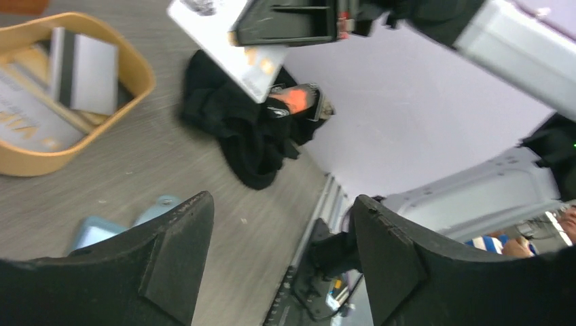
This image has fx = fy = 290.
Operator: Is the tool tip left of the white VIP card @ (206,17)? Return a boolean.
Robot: false
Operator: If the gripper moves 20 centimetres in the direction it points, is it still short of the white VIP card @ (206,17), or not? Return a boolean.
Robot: false
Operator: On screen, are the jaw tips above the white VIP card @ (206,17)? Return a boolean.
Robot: false
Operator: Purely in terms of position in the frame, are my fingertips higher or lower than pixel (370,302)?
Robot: higher
